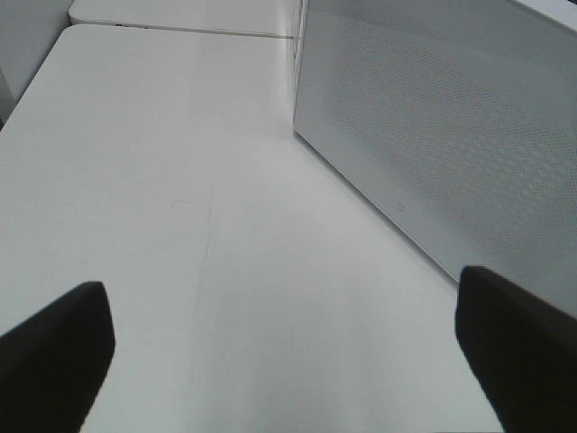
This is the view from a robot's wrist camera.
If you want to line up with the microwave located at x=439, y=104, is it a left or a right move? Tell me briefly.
Should be right.
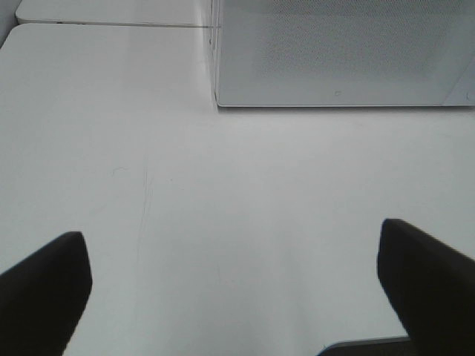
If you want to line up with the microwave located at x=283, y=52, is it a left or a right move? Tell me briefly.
Should be right.
